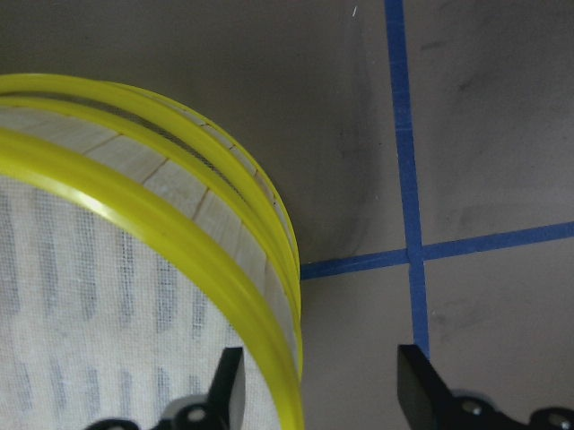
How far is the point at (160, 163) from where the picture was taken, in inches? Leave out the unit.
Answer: 5.5
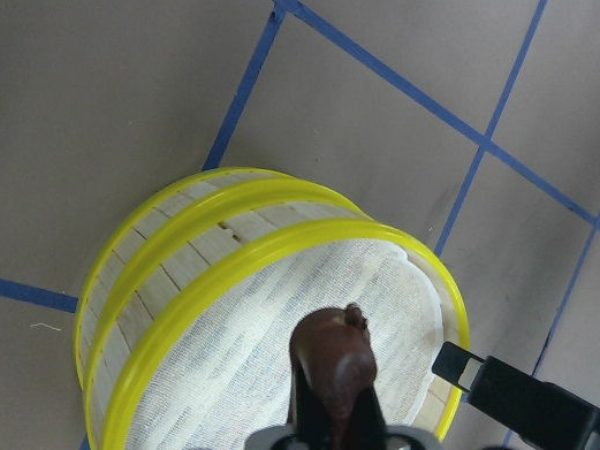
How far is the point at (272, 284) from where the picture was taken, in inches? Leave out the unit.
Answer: 11.5
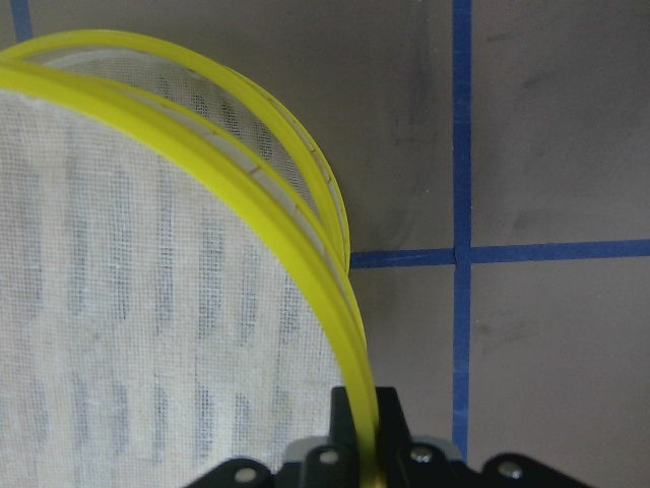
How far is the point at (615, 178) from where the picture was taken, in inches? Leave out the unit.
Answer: 10.5
